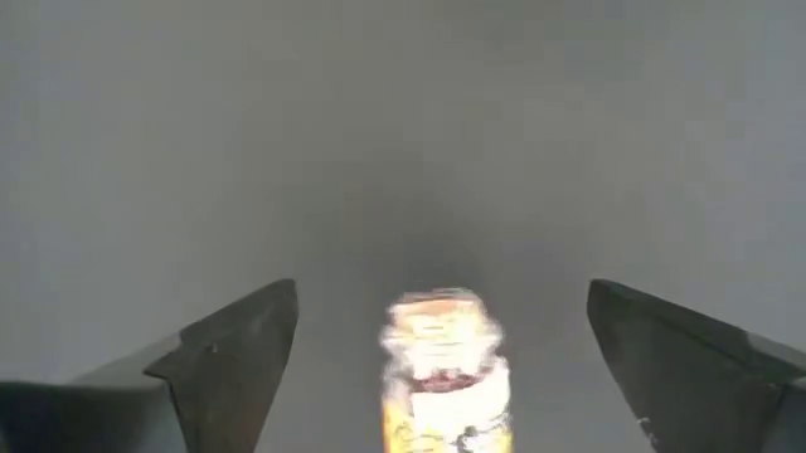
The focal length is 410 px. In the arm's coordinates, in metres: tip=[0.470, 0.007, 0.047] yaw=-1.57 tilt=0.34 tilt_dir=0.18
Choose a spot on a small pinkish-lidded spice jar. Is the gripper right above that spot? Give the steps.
Small pinkish-lidded spice jar: at (443, 366)
Going straight down, the gripper lands at: (443, 292)
Gap right in the picture ≈ 0.000 m
Gap up in the picture ≈ -0.018 m
Picture right, in the arm's axes = (cos(yaw), sin(yaw)) = (cos(-1.57), sin(-1.57)) = (0.001, -1.000)
Picture up, in the arm's axes = (-sin(yaw), cos(yaw)) = (1.000, 0.001)
Move = gap right * picture right + gap up * picture up = 0.000 * (0.001, -1.000) + (-0.018) * (1.000, 0.001) = (-0.018, 0.000) m
New position = tip + move = (0.470, 0.007) + (-0.018, 0.000) = (0.452, 0.007) m
Distance to move = sqrt((-0.018)^2 + 0.000^2) = 0.018 m
Lined up (within 0.02 m)? 0.018 < 0.02, so yes
